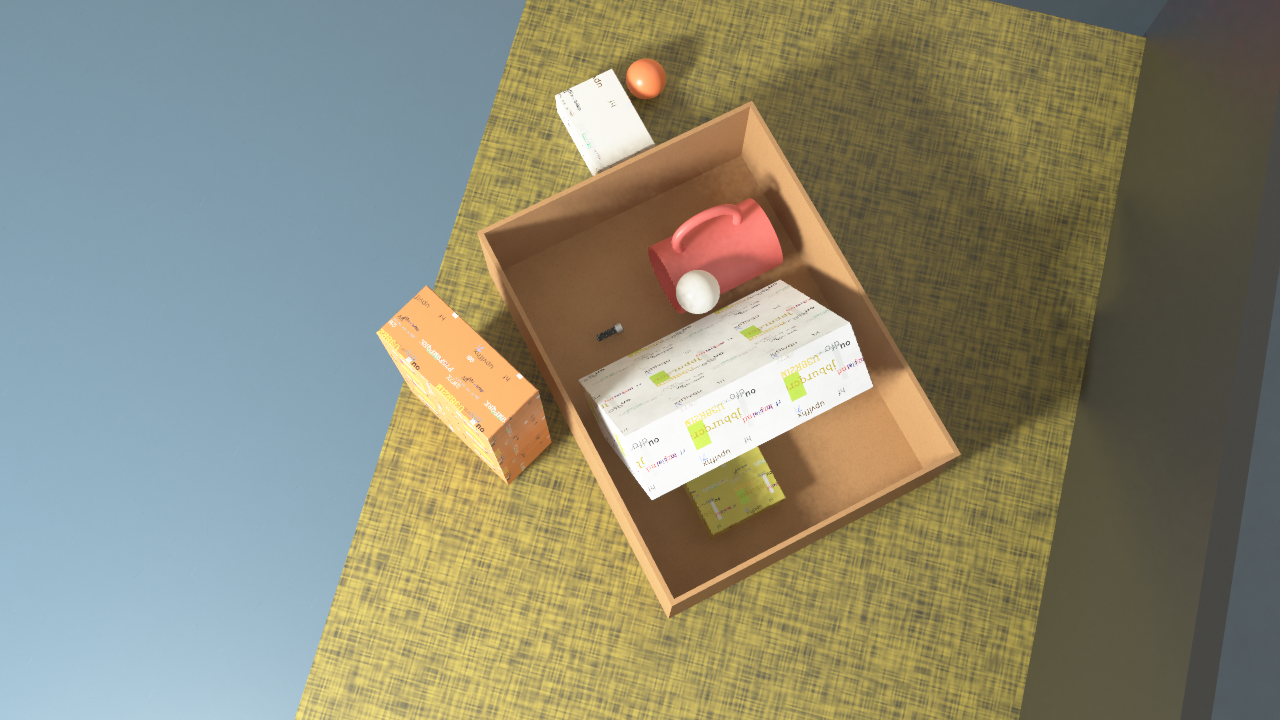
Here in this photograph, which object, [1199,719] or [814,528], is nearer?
[1199,719]

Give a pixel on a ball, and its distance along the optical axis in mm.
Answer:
(645, 78), 1484 mm

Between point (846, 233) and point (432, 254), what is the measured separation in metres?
0.993

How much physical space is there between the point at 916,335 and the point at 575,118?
41.9 cm

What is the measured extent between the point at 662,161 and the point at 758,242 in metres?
0.125

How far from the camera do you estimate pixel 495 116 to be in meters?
1.515

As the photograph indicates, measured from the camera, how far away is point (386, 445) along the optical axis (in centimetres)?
141.7

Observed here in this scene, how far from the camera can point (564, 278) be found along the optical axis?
146.3cm

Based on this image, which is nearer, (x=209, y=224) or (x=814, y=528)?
(x=814, y=528)

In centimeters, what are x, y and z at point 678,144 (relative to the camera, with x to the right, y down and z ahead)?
(3.8, -21.2, 138.7)

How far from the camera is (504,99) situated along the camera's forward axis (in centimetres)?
152.1

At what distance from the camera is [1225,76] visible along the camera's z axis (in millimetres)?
1216

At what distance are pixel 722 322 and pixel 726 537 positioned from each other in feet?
0.695

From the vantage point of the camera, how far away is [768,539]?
1.391 m

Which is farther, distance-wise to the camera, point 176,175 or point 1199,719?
point 176,175

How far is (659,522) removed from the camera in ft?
4.576

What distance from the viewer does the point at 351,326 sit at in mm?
2269

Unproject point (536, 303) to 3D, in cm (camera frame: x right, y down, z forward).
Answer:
(-10.7, -5.8, 145.5)
